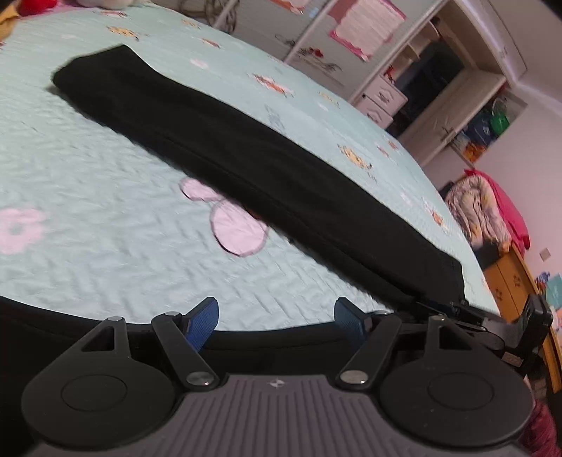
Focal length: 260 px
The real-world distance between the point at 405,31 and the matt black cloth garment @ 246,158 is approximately 247 cm.
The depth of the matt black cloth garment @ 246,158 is 34 cm.
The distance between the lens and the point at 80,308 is 14 cm.
